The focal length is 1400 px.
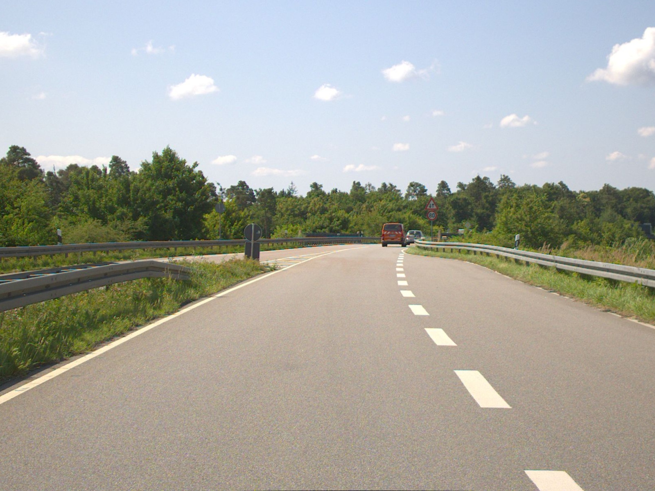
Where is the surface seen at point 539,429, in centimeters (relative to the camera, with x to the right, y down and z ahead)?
(160, 138, 1056)

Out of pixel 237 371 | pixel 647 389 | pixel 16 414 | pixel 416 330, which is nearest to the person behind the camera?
pixel 16 414

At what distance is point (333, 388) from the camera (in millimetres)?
12876

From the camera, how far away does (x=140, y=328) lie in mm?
19542

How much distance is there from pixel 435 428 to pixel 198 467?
8.34 ft

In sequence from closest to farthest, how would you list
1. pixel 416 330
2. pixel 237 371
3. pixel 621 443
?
1. pixel 621 443
2. pixel 237 371
3. pixel 416 330

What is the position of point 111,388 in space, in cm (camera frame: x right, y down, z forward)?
(-198, 130, 1286)

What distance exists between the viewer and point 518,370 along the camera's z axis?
1475cm

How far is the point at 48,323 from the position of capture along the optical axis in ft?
53.1

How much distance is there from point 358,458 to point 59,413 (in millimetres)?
3064

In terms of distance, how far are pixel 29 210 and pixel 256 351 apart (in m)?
40.8

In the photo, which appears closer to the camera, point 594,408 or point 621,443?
point 621,443

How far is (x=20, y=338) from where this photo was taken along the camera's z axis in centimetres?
1490

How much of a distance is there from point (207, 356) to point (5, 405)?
4.45 metres

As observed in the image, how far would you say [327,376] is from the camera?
14025 mm

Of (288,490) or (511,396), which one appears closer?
(288,490)

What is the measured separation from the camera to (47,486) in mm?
8147

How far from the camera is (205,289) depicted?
27.7 metres

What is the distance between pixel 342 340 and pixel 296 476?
9.61m

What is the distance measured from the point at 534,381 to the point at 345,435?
4.10 m

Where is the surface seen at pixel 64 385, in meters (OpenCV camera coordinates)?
(-2.44, 1.29, 13.04)

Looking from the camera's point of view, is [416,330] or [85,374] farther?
[416,330]

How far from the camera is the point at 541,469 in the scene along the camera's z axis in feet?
28.8
